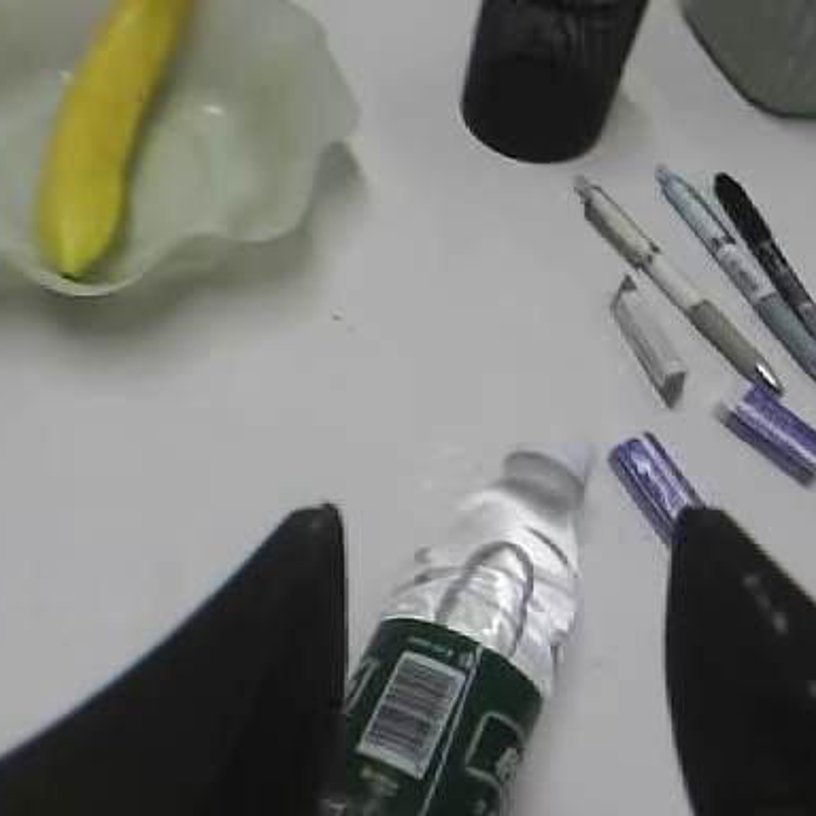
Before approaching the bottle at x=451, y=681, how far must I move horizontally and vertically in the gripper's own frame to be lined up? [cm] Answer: Go 1.3 centimetres to the left and 14.1 centimetres down.
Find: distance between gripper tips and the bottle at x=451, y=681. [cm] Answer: Something like 20.5 centimetres.
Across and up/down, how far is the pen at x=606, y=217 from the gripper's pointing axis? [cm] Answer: In the gripper's frame, pointing the fingers straight at the pen at x=606, y=217 calls for a shift of 5.5 centimetres to the right and 7.1 centimetres down.
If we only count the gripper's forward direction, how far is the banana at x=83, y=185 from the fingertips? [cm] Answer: 32.2 centimetres along the approach axis.
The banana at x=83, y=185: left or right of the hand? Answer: Left, that's it.
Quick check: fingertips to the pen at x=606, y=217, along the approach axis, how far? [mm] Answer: Approx. 394 millimetres.
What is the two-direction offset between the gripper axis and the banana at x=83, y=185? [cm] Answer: The in-plane displacement from the gripper axis to the banana at x=83, y=185 amounts to 17.0 centimetres to the left and 3.7 centimetres down.
